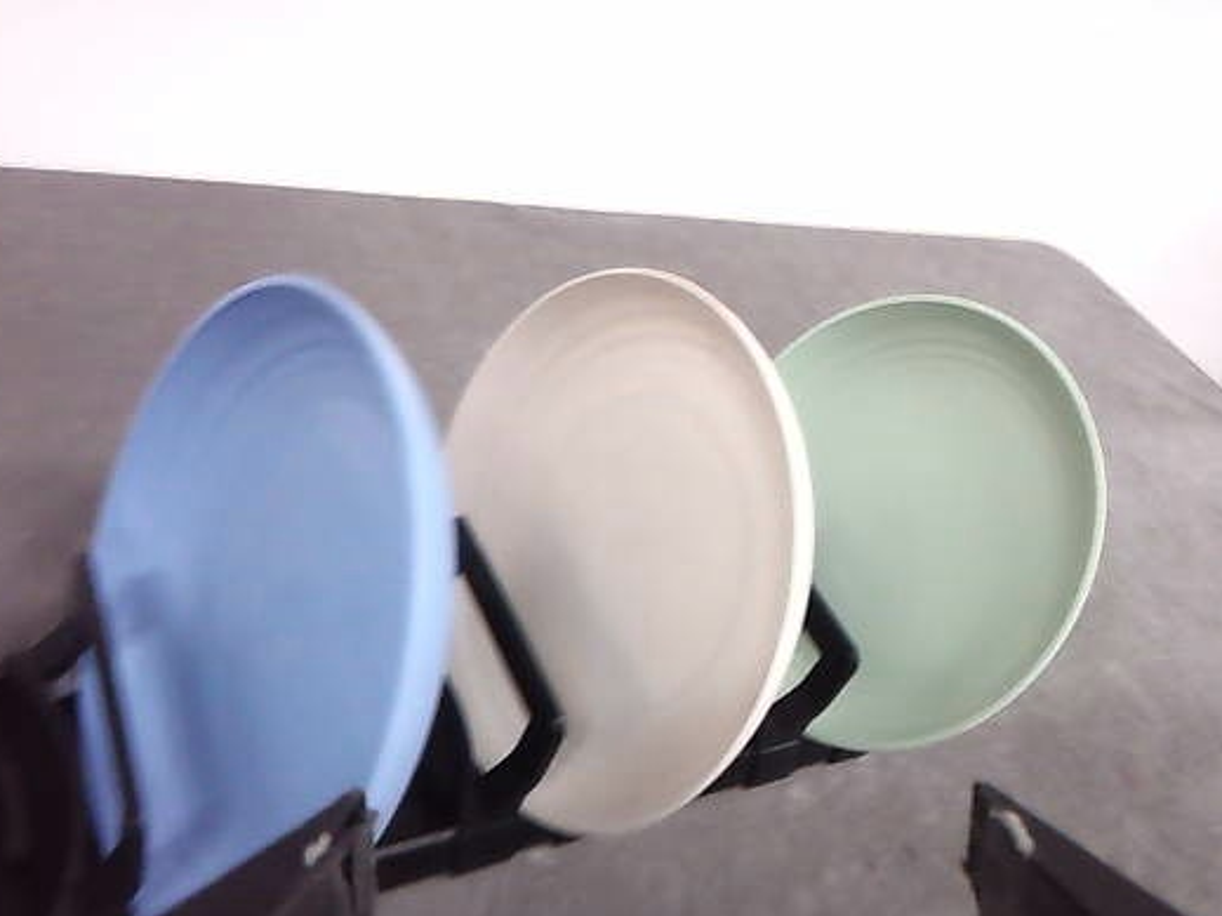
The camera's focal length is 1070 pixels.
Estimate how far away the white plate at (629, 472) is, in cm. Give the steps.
Real size ≈ 19.7 cm
Opposite edges: (586, 276), (699, 789)
Apparent size = √((699 - 586)² + (789 - 276)²) = 525 px
Depth = focal length × real size / apparent size = 1070 × 19.7 / 525 = 40.2 cm
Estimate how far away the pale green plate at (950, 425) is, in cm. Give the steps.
Real size ≈ 18.7 cm
Opposite edges: (930, 297), (968, 726)
Apparent size = √((968 - 930)² + (726 - 297)²) = 431 px
Depth = focal length × real size / apparent size = 1070 × 18.7 / 431 = 46.4 cm
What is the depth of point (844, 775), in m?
0.507
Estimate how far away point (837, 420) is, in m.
0.523
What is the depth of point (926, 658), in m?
0.472
